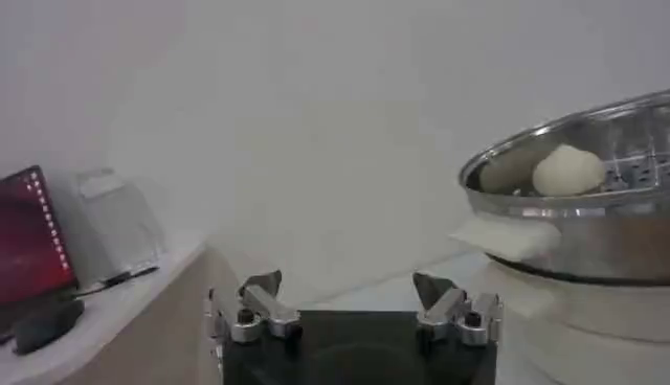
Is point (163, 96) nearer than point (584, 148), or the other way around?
point (584, 148)

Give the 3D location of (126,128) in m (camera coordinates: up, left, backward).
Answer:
(0.125, 0.397, -0.659)

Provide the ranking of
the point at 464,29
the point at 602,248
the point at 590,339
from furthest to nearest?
the point at 464,29, the point at 590,339, the point at 602,248

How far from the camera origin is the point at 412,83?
0.613 metres

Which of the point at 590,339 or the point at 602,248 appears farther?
the point at 590,339

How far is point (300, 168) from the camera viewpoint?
0.662m

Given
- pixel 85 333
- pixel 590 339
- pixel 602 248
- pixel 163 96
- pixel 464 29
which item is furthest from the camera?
pixel 163 96

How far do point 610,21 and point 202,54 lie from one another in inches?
27.22

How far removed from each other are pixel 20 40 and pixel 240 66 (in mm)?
408

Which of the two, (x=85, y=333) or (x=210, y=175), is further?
(x=210, y=175)

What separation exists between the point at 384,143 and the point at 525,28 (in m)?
0.299

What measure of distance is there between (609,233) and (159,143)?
688 millimetres

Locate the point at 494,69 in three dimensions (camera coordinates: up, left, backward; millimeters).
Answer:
(215, -281, -597)

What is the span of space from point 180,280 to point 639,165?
79.4cm

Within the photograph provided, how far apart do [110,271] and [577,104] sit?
3.125 ft

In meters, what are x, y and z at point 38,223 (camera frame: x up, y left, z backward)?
(-0.059, 0.571, -0.665)

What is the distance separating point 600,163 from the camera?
412 millimetres

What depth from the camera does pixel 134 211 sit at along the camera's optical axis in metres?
0.681

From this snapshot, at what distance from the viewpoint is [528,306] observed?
0.299m

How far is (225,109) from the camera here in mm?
642

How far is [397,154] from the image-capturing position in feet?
2.118

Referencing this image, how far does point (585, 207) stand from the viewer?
24.9 cm

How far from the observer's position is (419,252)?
27.07 inches
